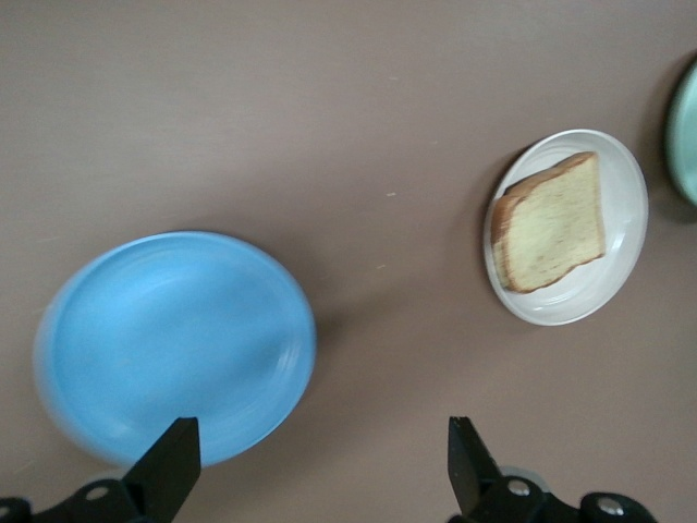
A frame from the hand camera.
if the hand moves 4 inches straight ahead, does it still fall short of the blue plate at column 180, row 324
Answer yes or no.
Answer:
Yes.
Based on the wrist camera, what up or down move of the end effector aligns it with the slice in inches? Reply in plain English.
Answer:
From the hand camera's perspective, the slice is offset from the gripper centerline by 2.9 inches up.
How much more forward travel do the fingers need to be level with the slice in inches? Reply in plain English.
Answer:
The fingertips would draw even with the slice after a forward move of 9.9 inches.
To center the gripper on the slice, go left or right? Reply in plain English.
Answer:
To center on the slice, the arm must translate right.
